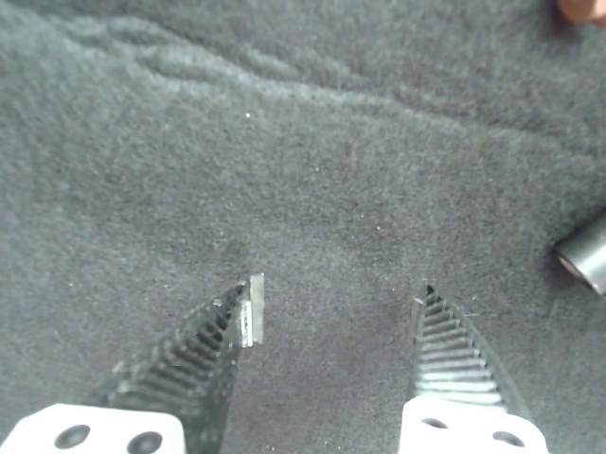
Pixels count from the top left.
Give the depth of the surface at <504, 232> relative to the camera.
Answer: Close to 5.4 inches.
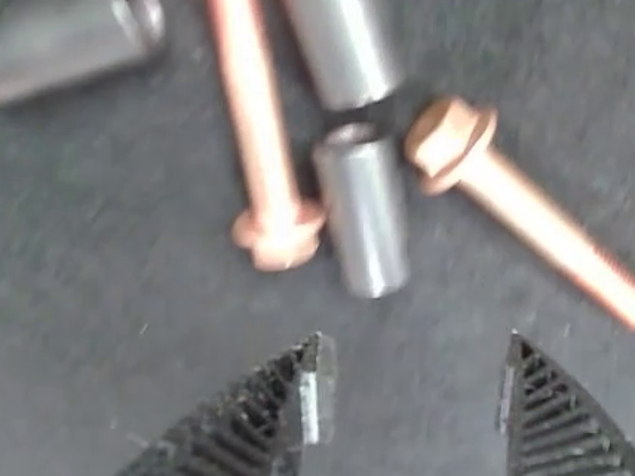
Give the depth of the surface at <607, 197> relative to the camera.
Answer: Close to 5.8 inches.
